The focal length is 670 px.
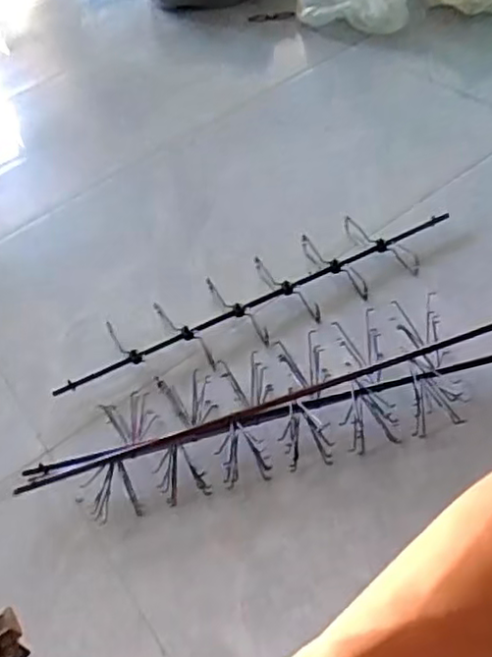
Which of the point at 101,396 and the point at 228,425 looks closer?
the point at 228,425

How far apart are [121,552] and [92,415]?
0.714ft

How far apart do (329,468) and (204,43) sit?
128.5 cm

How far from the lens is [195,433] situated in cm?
90.1

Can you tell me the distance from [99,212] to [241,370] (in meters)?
0.409

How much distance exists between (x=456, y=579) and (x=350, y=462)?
1.802ft

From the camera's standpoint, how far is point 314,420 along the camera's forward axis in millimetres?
914

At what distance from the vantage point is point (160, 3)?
1.756 metres

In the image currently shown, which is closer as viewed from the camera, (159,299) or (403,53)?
(159,299)

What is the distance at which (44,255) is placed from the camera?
118.6 cm

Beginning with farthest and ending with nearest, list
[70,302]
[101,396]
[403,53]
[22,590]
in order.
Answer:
[403,53] → [70,302] → [101,396] → [22,590]

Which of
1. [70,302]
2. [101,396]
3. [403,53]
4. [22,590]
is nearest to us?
[22,590]

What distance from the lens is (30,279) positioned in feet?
3.815

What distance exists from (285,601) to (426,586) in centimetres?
50.0

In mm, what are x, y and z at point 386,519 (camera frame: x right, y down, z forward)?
(178, 240, 852)

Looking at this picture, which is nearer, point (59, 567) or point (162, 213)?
point (59, 567)

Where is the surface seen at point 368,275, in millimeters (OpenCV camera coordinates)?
(197, -86, 1065)

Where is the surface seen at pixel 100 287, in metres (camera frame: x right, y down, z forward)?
(-0.248, -0.071, 1.147)

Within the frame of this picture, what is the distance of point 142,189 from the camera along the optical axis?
1.192 meters

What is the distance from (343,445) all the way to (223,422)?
16.2 cm

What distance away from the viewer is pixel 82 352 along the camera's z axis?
1108mm

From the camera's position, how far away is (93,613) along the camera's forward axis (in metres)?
0.813

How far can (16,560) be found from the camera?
0.845m
